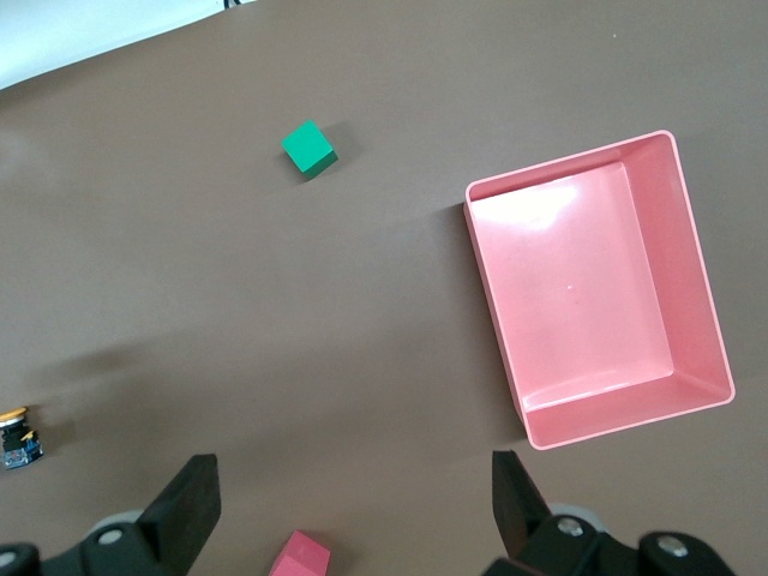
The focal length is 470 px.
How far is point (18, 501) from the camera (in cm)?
66.8
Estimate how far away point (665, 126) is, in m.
0.605
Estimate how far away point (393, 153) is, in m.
0.620
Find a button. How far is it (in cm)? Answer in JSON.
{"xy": [18, 442], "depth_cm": 64.2}
